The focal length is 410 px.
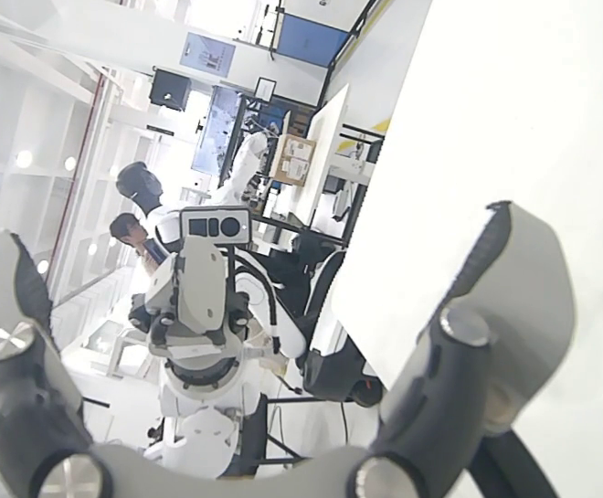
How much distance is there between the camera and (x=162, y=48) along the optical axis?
3.609 m

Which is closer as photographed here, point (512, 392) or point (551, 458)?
point (512, 392)

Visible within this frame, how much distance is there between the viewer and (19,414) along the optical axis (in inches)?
2.68

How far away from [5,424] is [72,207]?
528.5cm

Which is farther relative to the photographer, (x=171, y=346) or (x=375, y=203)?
(x=375, y=203)

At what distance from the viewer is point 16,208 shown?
155.46 inches

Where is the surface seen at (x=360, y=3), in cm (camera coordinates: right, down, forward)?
(55.9, -238.0, 370.8)

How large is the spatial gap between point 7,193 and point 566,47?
184.57 inches

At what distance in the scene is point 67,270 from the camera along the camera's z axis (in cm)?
479.0

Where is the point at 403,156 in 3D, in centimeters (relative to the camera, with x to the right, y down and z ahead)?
(14.0, -13.4, 57.6)

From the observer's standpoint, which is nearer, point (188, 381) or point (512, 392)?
point (512, 392)

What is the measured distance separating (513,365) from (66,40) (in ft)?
14.428

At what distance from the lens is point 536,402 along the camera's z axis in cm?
27.8

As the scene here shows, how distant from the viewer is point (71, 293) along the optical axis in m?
5.006

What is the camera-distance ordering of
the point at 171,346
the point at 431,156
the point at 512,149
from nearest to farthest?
the point at 171,346 < the point at 512,149 < the point at 431,156

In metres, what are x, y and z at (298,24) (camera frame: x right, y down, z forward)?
(-0.044, -2.481, 4.200)

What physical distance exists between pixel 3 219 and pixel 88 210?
1.134 metres

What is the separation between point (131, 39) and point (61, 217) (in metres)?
2.334

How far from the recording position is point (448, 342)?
0.260 ft

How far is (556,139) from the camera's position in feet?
0.977

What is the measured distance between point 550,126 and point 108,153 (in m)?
5.490

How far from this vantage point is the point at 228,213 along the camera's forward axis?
35.5 cm

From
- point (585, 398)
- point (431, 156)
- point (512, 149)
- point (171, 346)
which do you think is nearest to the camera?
point (585, 398)
